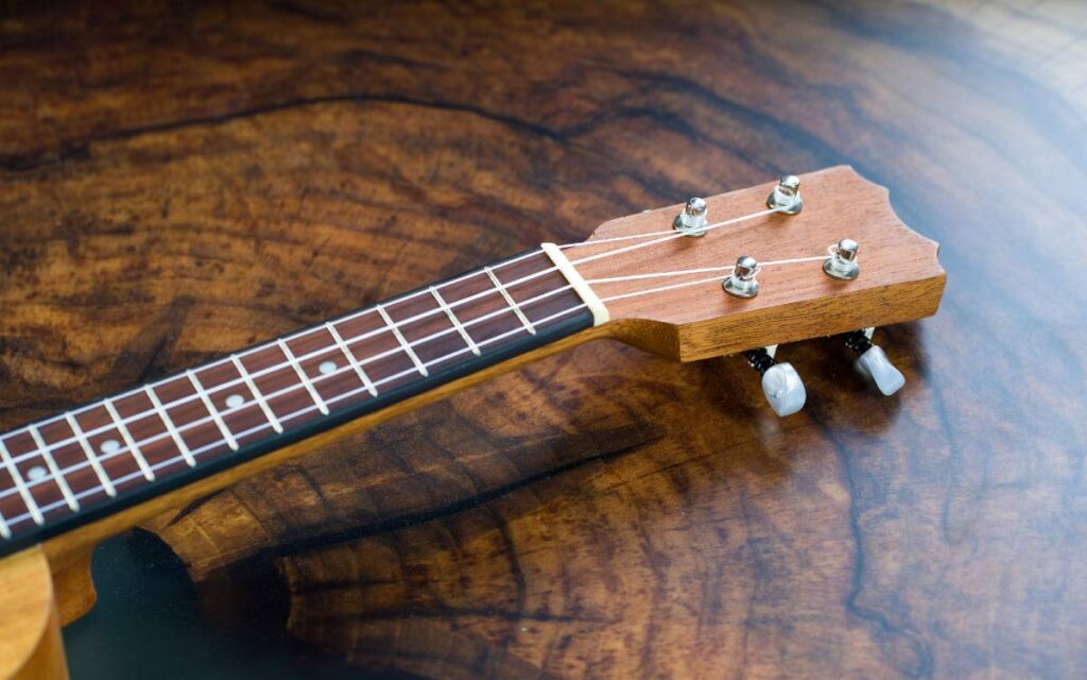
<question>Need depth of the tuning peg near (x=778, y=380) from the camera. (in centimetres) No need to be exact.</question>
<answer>70 cm</answer>
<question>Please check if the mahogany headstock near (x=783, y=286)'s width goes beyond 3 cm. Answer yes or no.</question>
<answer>Yes</answer>
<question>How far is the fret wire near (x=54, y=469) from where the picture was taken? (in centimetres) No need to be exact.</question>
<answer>64 cm</answer>
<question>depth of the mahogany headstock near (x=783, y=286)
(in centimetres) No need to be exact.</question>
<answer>71 cm</answer>
